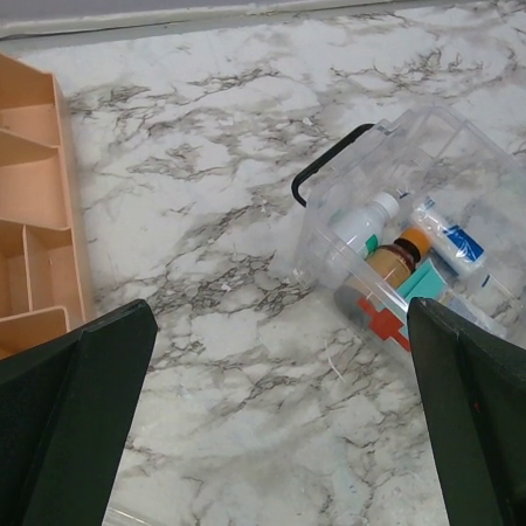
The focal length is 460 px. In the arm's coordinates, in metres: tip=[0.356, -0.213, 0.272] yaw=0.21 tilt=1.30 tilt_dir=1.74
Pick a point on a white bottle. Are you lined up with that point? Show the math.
White bottle: pixel (452, 242)
Spot straight below the gripper: (244, 398)
Gap right in the image ≈ 0.185 m
Gap up in the image ≈ 0.138 m
Image right, in the arm's axes = (cos(yaw), sin(yaw)) = (cos(0.21), sin(0.21)) = (0.978, 0.208)
Image up, in the arm's axes = (-sin(yaw), cos(yaw)) = (-0.208, 0.978)
Move = gap right × image right + gap up × image up = 0.185 × (0.978, 0.208) + 0.138 × (-0.208, 0.978) = (0.152, 0.173) m
New position = tip + move = (0.356, -0.213) + (0.152, 0.173) = (0.508, -0.040) m
Distance to move = √(0.152² + 0.173²) = 0.230 m
Lined up (within 0.02 m)? 0.230 ≥ 0.02, so no
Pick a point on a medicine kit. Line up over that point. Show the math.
Medicine kit: pixel (478, 239)
Spot straight below the gripper: (244, 398)
Gap right in the image ≈ 0.232 m
Gap up in the image ≈ 0.159 m
Image right, in the arm's axes = (cos(yaw), sin(yaw)) = (cos(0.21), sin(0.21)) = (0.978, 0.208)
Image up, in the arm's axes = (-sin(yaw), cos(yaw)) = (-0.208, 0.978)
Move = gap right × image right + gap up × image up = 0.232 × (0.978, 0.208) + 0.159 × (-0.208, 0.978) = (0.194, 0.204) m
New position = tip + move = (0.356, -0.213) + (0.194, 0.204) = (0.550, -0.009) m
Distance to move = √(0.194² + 0.204²) = 0.282 m
Lined up already (within 0.02 m)? 0.282 ≥ 0.02, so no
